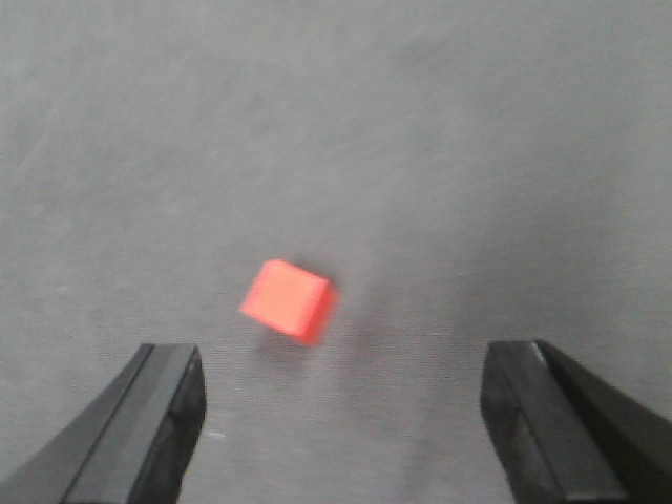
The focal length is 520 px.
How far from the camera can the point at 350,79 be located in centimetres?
38.3

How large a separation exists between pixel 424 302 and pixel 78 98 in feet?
1.075

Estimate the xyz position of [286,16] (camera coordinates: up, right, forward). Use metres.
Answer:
(0.177, -0.040, 0.422)

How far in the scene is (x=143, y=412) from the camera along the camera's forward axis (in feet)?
0.301

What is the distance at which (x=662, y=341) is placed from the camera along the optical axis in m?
0.273

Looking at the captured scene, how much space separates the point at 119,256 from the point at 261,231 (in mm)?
102

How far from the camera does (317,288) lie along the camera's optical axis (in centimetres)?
29.1

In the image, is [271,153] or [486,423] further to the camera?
[271,153]

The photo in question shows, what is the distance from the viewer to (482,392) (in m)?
0.119

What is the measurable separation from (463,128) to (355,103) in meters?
0.079

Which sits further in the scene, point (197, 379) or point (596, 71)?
point (596, 71)

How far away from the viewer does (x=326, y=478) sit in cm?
28.0

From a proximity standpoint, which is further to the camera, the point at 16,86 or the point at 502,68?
the point at 16,86

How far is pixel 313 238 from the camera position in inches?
13.31

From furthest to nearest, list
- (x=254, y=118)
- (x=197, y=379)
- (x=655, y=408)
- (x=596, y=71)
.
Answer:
(x=254, y=118)
(x=596, y=71)
(x=655, y=408)
(x=197, y=379)

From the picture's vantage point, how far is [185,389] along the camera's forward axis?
102 mm

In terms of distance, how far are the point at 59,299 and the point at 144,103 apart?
16.3cm

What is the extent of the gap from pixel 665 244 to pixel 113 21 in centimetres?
45.6

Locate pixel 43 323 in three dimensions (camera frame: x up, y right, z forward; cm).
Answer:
(-6.0, -19.5, 35.1)

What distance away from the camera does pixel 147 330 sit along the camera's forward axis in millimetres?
334

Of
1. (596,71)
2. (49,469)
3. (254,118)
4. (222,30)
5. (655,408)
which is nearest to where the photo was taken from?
(49,469)

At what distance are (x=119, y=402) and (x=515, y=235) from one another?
0.265m

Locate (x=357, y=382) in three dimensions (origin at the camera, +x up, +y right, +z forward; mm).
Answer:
(-85, 13, 296)
